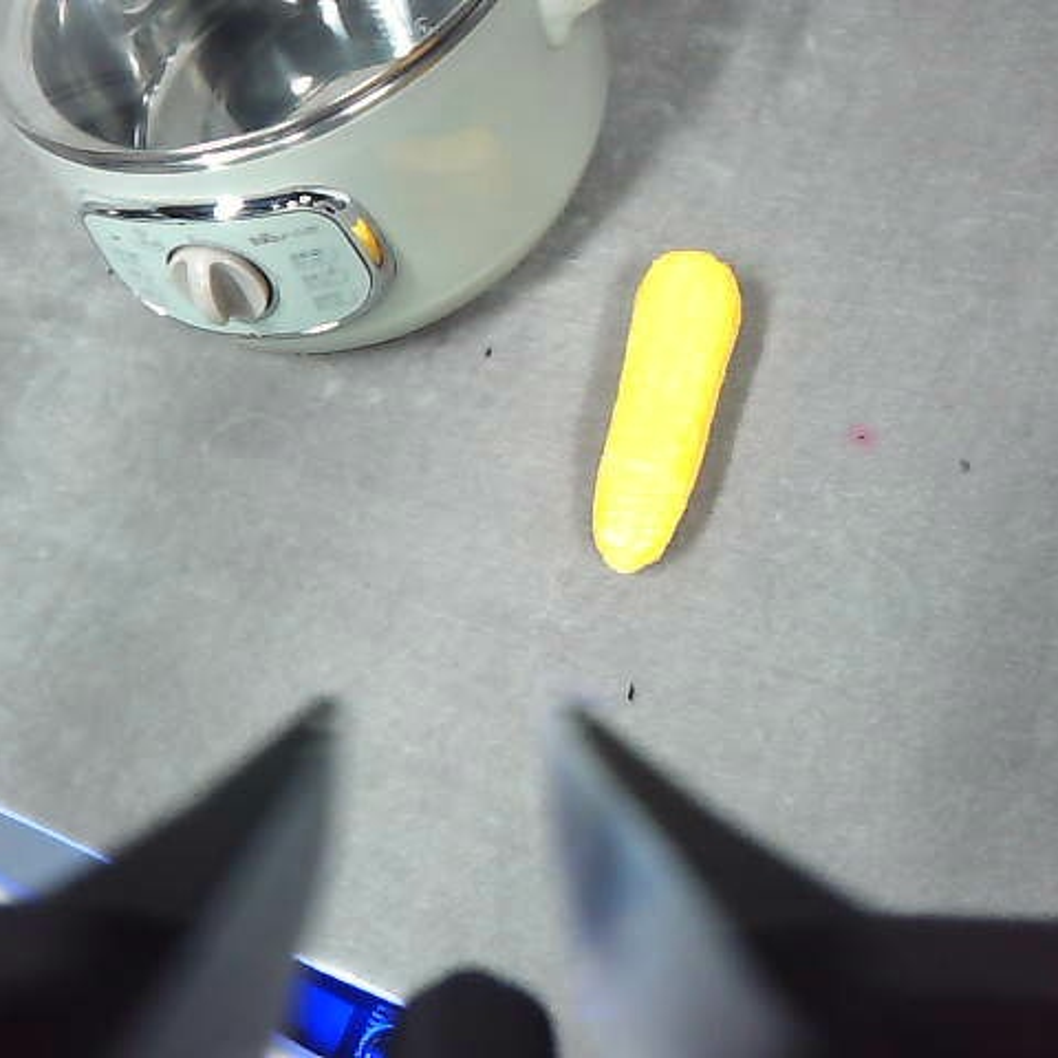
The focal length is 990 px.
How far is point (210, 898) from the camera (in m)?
0.080
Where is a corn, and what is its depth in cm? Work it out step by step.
Location: (666, 437)
Edge pixels: (631, 573), (700, 252)
Span in pixels = sqrt((700 - 631)^2 + (573 - 252)^2) = 328 px
Physical span: about 12.9 cm
Distance from the camera = focal length * physical span / span in pixels = 990 * 12.9 / 328 = 38.9 cm
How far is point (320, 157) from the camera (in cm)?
33.5
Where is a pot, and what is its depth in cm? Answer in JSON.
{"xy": [314, 212], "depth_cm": 35.0}
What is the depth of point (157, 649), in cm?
42.3
